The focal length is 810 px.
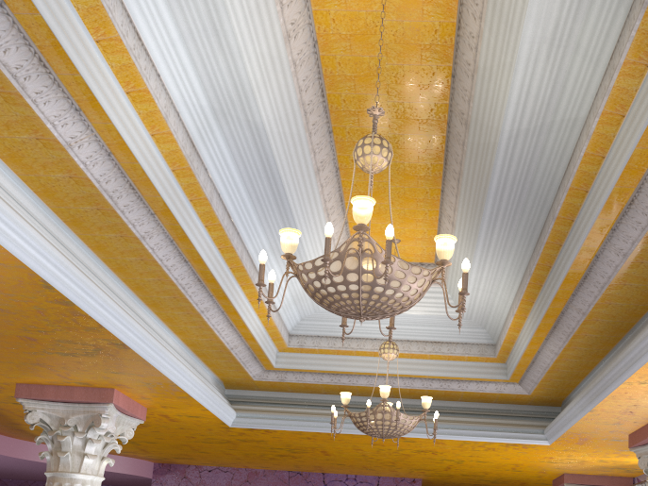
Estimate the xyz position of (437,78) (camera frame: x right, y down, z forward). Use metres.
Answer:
(0.78, -1.09, 5.88)

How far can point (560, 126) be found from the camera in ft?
17.0

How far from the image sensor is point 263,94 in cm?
544

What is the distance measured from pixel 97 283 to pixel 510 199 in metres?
3.14

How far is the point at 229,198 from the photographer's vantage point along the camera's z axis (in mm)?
6430

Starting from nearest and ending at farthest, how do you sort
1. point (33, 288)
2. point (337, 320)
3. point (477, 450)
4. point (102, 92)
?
1. point (102, 92)
2. point (33, 288)
3. point (337, 320)
4. point (477, 450)

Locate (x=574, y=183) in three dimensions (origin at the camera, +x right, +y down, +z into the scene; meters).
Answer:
(1.60, -0.37, 5.28)

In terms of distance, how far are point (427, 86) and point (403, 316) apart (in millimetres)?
3778

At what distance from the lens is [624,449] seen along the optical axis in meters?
9.49

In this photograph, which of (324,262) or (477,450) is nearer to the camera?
(324,262)

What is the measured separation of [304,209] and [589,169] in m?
2.69

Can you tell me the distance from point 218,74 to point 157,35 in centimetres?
55

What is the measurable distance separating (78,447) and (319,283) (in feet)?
17.6

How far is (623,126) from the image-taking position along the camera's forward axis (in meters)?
4.57

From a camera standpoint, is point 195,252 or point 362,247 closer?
point 362,247

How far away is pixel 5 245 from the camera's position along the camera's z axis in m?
4.68

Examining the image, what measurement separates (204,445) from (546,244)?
737 cm

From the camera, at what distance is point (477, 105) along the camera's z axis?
5.63 metres

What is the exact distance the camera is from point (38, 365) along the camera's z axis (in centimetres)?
751

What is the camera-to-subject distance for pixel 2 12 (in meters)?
3.86

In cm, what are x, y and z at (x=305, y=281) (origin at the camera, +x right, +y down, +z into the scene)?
(-9, 20, 411)

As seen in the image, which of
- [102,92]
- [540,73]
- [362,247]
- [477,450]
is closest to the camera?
[362,247]
